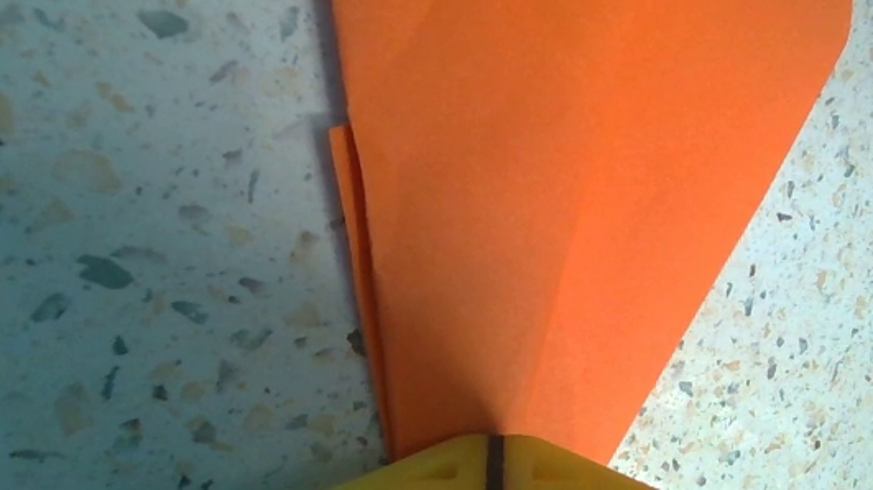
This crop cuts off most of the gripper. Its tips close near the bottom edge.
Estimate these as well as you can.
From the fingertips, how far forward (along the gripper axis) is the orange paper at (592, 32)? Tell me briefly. That'd be 2.4 cm.
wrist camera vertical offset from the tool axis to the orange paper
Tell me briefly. That's 5.8 cm up, gripper frame.
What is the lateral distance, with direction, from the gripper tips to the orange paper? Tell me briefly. Around 1.3 cm right.
